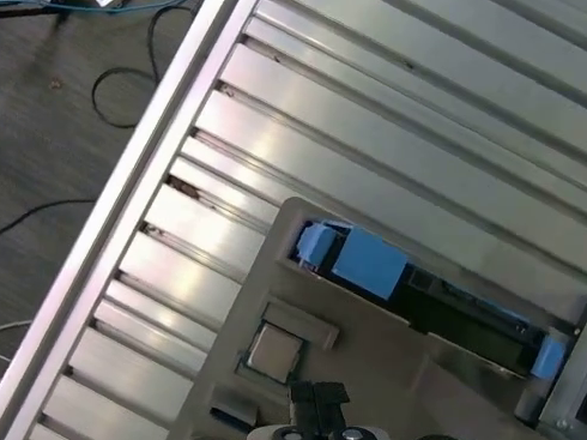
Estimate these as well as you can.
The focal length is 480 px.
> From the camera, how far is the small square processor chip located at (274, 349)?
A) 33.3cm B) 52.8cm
A
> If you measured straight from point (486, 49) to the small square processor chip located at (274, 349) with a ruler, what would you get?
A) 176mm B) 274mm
B
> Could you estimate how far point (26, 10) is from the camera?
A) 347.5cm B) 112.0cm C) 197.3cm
B
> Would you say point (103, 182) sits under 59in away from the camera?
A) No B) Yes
B
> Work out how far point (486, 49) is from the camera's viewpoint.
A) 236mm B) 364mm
B
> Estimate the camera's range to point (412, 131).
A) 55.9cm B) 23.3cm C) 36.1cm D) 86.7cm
C
